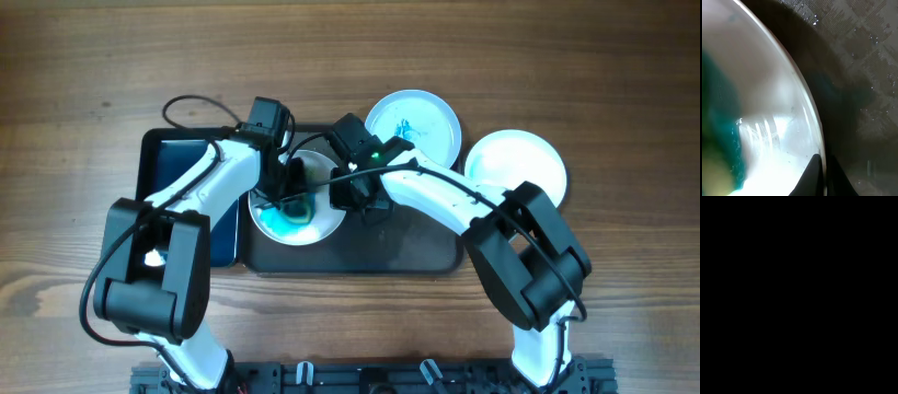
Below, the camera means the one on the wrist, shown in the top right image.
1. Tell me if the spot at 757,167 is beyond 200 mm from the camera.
no
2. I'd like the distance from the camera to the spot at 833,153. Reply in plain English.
Close to 96 mm.
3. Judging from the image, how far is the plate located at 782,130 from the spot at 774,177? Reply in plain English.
The distance is about 35 mm.
